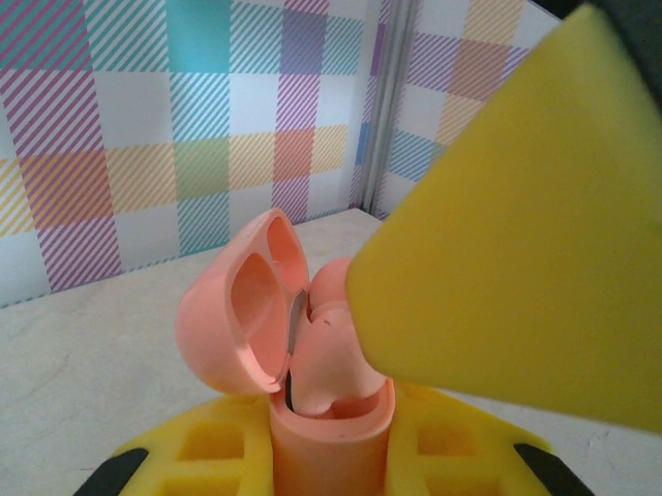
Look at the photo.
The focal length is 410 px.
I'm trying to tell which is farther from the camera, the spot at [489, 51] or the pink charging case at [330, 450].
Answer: spot at [489, 51]
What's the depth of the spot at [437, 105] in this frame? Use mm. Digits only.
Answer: 748
